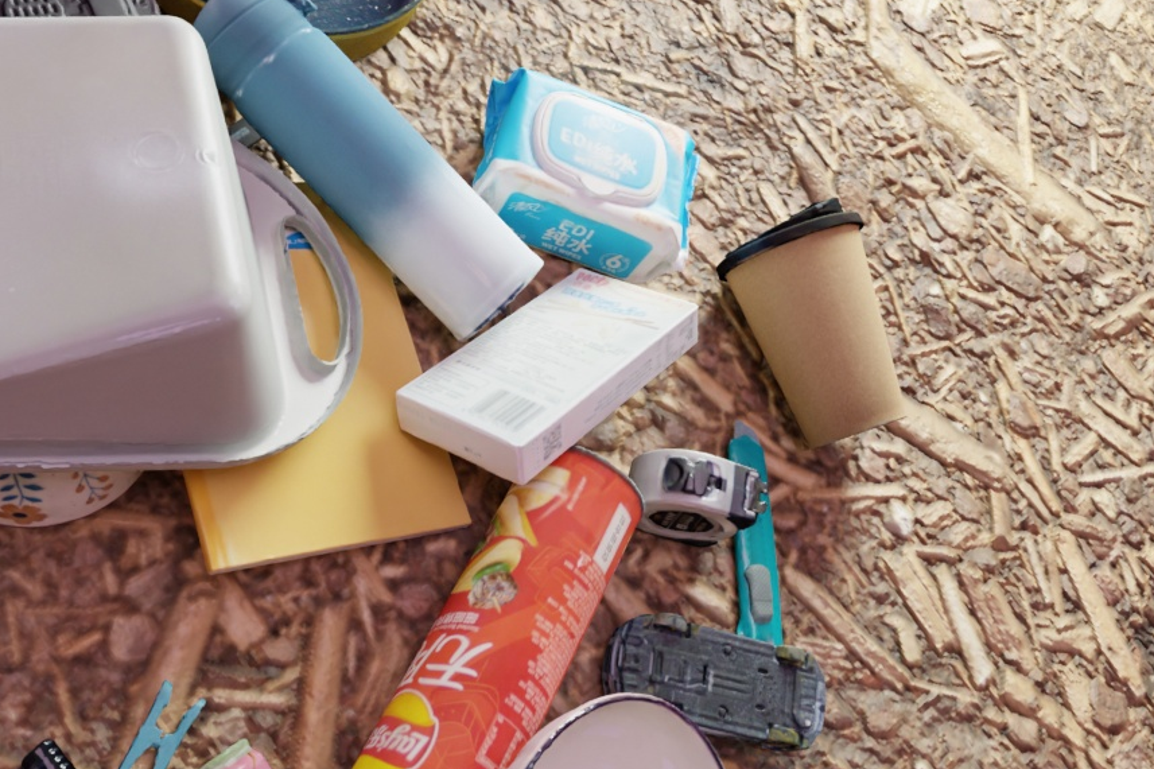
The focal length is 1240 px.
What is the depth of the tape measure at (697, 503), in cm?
66.8
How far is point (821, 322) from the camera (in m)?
0.701
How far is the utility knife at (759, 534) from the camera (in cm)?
70.3
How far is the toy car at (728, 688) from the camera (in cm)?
64.5
